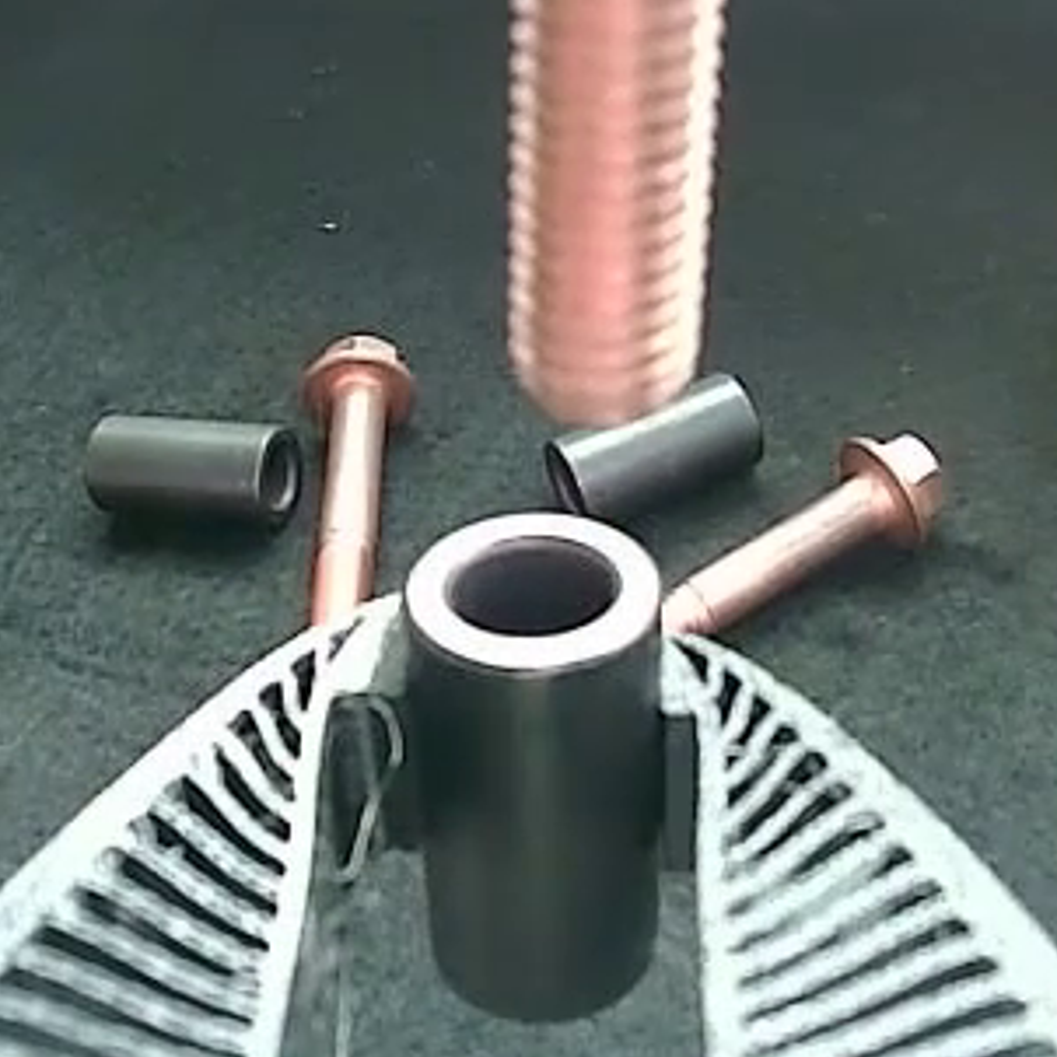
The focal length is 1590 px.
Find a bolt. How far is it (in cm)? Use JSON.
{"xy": [894, 481], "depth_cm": 25.0}
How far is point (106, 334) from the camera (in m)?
0.337
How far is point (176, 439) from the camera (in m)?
0.283
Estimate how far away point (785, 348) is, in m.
0.304
